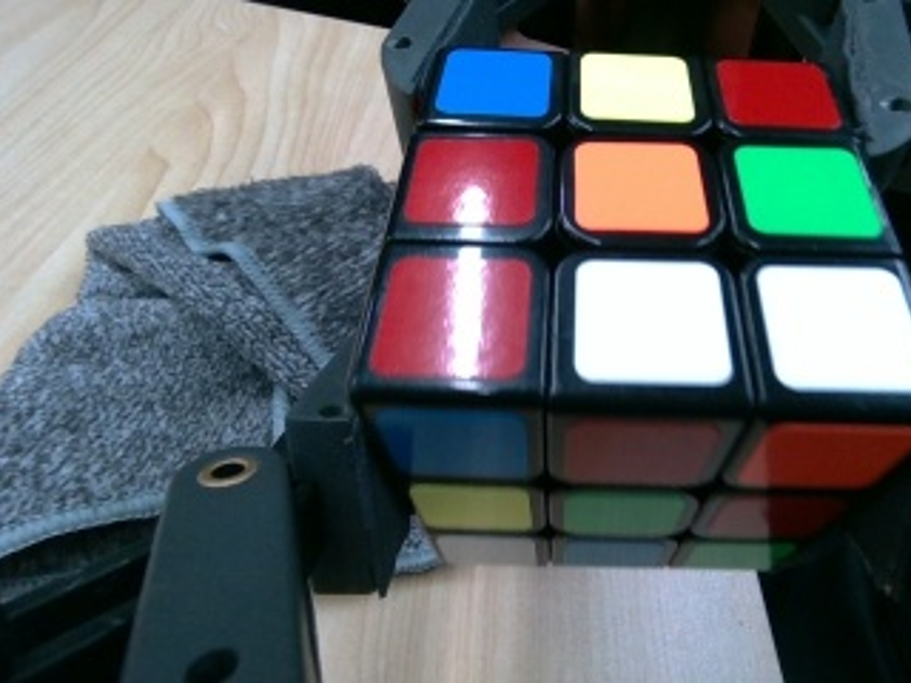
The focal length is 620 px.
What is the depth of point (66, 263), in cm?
23.0
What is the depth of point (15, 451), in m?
0.146
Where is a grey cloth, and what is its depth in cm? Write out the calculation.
Position in the image: (158, 377)
Edge pixels: (6, 556), (309, 178)
Apparent size = sqrt((309 - 6)^2 + (556 - 178)^2) = 484 px
True size ≈ 15.2 cm
Distance from the camera = focal length * true size / apparent size = 620 * 15.2 / 484 = 19.5 cm
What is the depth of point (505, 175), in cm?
7.7
